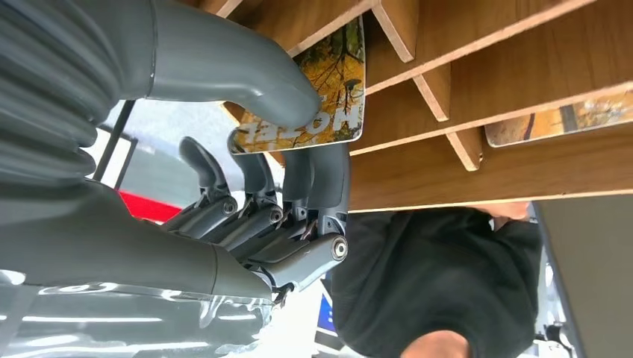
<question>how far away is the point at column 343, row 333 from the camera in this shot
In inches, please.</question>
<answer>The point at column 343, row 333 sits about 24.5 in away.</answer>
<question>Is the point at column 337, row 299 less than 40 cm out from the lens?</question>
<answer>no</answer>
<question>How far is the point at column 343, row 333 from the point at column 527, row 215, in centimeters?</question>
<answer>roughly 44.6 cm</answer>
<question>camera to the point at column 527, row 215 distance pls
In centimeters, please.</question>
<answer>I'd estimate 66.0 cm.</answer>
